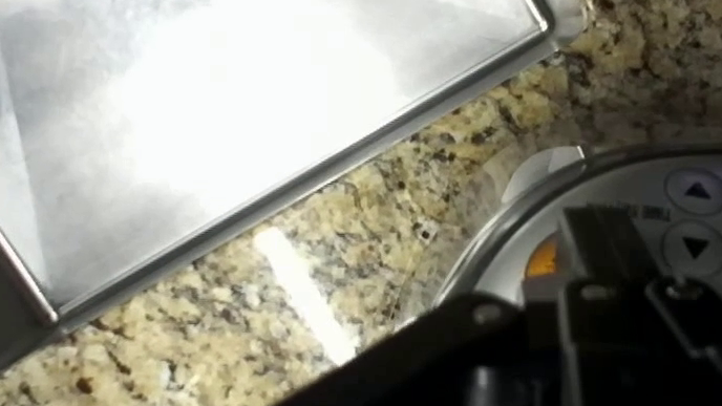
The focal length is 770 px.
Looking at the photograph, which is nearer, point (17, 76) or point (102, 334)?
point (102, 334)

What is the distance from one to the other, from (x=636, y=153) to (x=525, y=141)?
0.141 m

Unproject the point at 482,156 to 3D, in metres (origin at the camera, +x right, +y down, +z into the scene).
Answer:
(0.054, -0.021, 0.337)

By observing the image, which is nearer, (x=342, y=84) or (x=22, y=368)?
(x=22, y=368)

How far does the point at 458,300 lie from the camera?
0.121 metres

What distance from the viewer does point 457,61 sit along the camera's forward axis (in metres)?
0.474

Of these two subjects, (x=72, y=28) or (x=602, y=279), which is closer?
(x=602, y=279)

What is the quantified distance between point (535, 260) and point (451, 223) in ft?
0.536

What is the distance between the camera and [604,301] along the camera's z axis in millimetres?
123

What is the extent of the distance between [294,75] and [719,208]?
0.349 meters

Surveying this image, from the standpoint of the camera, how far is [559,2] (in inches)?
16.90

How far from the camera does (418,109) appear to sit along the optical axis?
479mm

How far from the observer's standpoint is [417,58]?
1.567ft

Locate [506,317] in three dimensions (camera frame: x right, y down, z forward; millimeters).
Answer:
(23, 18, 119)

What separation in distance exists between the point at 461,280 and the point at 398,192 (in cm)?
14.9

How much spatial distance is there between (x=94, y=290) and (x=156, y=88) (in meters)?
0.141

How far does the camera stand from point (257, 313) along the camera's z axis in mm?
363

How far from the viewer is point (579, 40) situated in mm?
323

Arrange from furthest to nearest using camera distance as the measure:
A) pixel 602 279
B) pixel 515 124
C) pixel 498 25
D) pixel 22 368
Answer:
pixel 498 25
pixel 22 368
pixel 515 124
pixel 602 279

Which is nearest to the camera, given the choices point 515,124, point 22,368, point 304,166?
point 515,124

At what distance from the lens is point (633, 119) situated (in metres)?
0.326

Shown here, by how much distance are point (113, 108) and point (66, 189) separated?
62 mm

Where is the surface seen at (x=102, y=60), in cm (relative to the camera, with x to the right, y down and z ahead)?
(-16.1, -9.1, 50.6)
